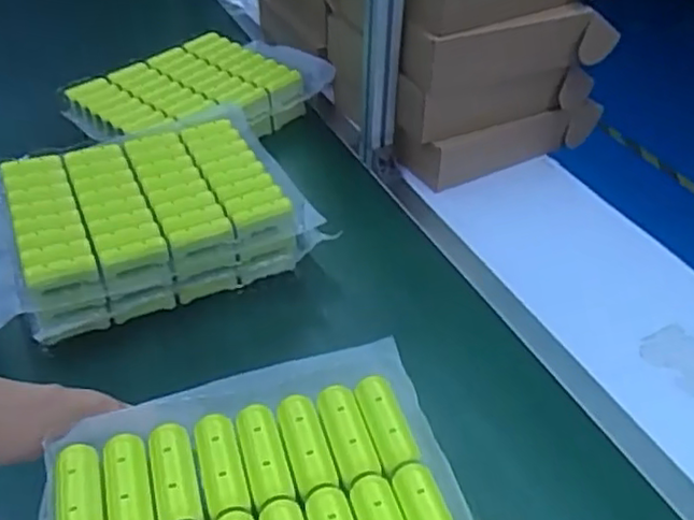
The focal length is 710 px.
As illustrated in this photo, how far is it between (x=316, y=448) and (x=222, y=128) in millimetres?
618

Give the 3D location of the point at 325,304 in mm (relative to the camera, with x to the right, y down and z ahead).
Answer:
(-28, 59, 932)

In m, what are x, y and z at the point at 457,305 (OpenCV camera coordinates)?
(0.141, 0.058, 0.909)

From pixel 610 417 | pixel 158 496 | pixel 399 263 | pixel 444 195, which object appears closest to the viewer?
pixel 158 496

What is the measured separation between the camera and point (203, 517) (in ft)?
1.546

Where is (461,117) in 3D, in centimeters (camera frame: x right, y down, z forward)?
(17.1, -21.4, 107.1)

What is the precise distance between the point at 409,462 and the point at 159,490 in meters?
0.174

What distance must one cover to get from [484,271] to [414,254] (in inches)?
3.79

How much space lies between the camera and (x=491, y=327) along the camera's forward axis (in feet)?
2.880

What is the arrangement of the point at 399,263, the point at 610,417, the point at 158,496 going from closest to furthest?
the point at 158,496 < the point at 610,417 < the point at 399,263

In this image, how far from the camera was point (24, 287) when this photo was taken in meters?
0.770

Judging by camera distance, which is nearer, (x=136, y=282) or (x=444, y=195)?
(x=136, y=282)

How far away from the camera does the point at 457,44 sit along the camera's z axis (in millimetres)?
983

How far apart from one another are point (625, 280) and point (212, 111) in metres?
0.656

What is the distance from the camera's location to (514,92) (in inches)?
42.30

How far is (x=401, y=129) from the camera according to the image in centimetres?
107.0

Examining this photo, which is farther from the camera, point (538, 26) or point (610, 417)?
point (538, 26)

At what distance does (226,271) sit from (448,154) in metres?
0.391

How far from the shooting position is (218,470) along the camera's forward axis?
0.492 meters

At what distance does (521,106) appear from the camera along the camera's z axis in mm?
1092

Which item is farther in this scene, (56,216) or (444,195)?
(444,195)

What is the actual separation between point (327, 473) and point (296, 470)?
22 mm

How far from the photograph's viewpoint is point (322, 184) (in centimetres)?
111.8
